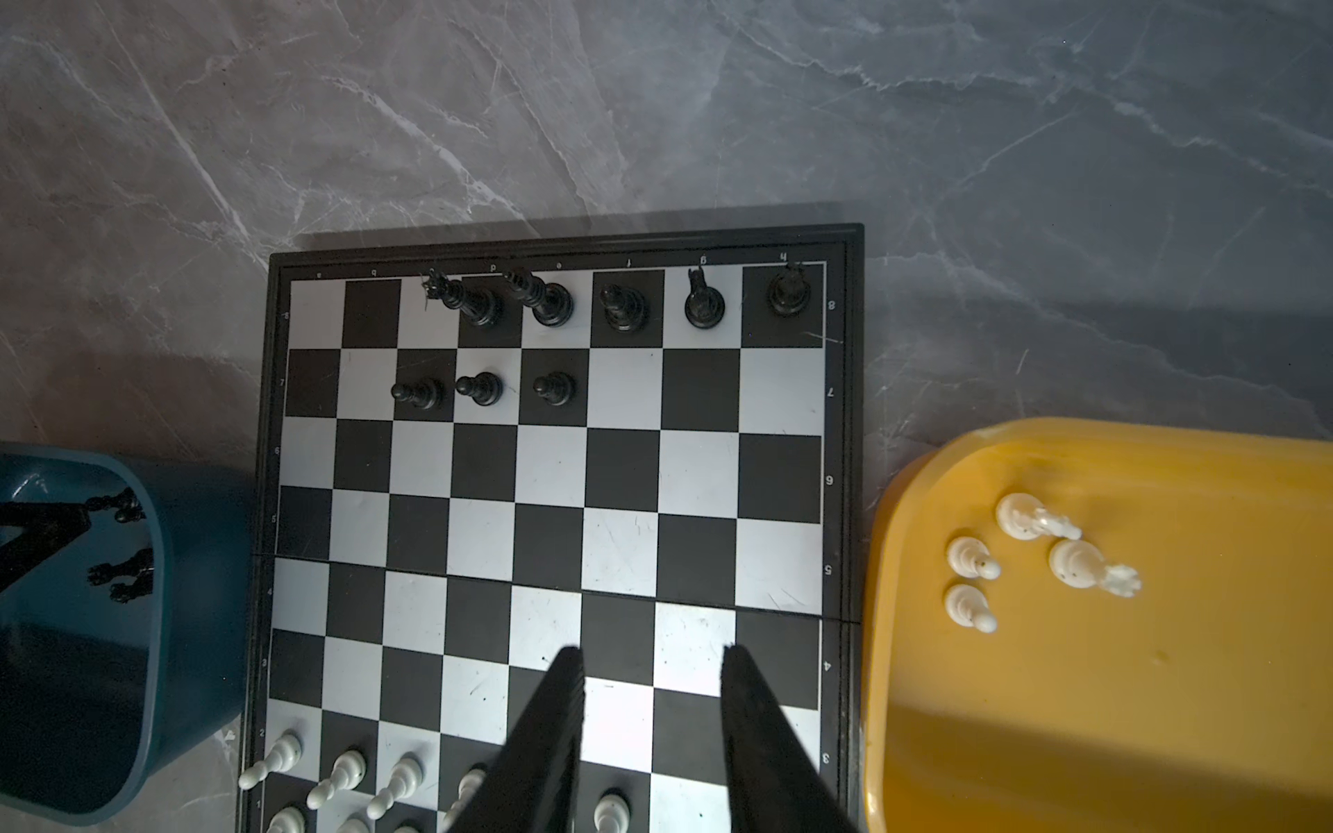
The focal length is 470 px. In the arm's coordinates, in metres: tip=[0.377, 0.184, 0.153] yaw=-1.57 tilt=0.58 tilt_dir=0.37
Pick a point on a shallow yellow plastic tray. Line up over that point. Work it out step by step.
Shallow yellow plastic tray: pixel (1136, 713)
Where the gripper would land: (706, 542)
Error right in the image ≈ 0.170 m
Error up in the image ≈ -0.061 m
Image right, in the arm's axes = (cos(yaw), sin(yaw)) = (cos(-1.57), sin(-1.57)) = (0.001, -1.000)
Image up, in the arm's axes = (-sin(yaw), cos(yaw)) = (1.000, 0.001)
Move = error right × image right + error up × image up = 0.170 × (0.001, -1.000) + (-0.061) × (1.000, 0.001) = (-0.061, -0.170) m
New position = tip + move = (0.377, 0.184) + (-0.061, -0.170) = (0.316, 0.014) m
Distance to move = √((-0.061)² + (-0.170)²) = 0.181 m
Lined up before moving (within 0.02 m)? 0.181 ≥ 0.02, so no
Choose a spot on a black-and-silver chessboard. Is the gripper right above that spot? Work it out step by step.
Black-and-silver chessboard: pixel (636, 522)
Where the gripper would land: (706, 542)
Error right in the image ≈ -0.032 m
Error up in the image ≈ 0.007 m
Image right, in the arm's axes = (cos(yaw), sin(yaw)) = (cos(-1.57), sin(-1.57)) = (0.001, -1.000)
Image up, in the arm's axes = (-sin(yaw), cos(yaw)) = (1.000, 0.001)
Move = error right × image right + error up × image up = -0.032 × (0.001, -1.000) + 0.007 × (1.000, 0.001) = (0.007, 0.032) m
New position = tip + move = (0.377, 0.184) + (0.007, 0.032) = (0.384, 0.216) m
Distance to move = √(0.007² + 0.032²) = 0.033 m
Lined up (within 0.02 m)? 0.033 ≥ 0.02, so no
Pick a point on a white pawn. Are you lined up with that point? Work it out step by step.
White pawn: pixel (349, 768)
Where the gripper would land: (706, 542)
Error right in the image ≈ -0.179 m
Error up in the image ≈ -0.111 m
Image right, in the arm's axes = (cos(yaw), sin(yaw)) = (cos(-1.57), sin(-1.57)) = (0.001, -1.000)
Image up, in the arm's axes = (-sin(yaw), cos(yaw)) = (1.000, 0.001)
Move = error right × image right + error up × image up = -0.179 × (0.001, -1.000) + (-0.111) × (1.000, 0.001) = (-0.111, 0.179) m
New position = tip + move = (0.377, 0.184) + (-0.111, 0.179) = (0.266, 0.363) m
Distance to move = √((-0.111)² + 0.179²) = 0.211 m
Lined up (within 0.02 m)? 0.211 ≥ 0.02, so no
